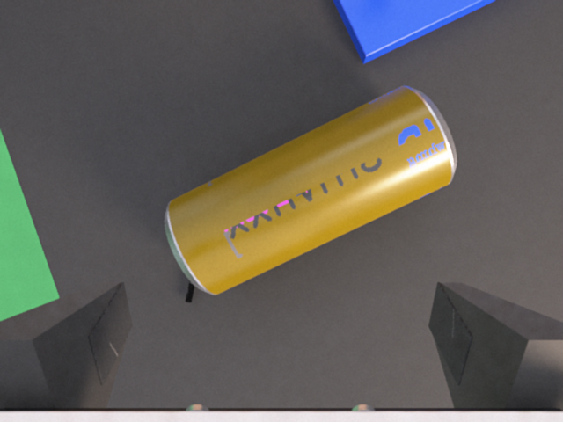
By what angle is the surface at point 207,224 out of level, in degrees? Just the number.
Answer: 12
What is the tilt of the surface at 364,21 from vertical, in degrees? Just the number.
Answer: 90
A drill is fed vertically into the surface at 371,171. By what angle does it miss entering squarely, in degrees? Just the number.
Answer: 12
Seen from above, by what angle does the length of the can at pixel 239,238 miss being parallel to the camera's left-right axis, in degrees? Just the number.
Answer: 26
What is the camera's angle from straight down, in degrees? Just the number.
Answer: 4
